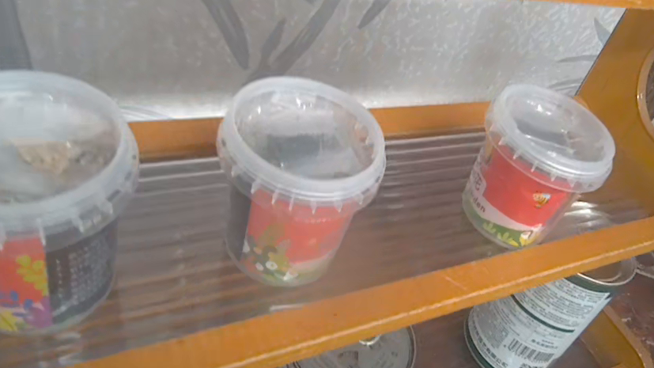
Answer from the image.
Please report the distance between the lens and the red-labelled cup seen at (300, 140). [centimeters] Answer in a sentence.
The distance from the camera to the red-labelled cup seen at (300, 140) is 22.1 centimeters.
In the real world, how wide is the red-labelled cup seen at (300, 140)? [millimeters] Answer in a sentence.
The width across the red-labelled cup seen at (300, 140) works out to 59 millimeters.
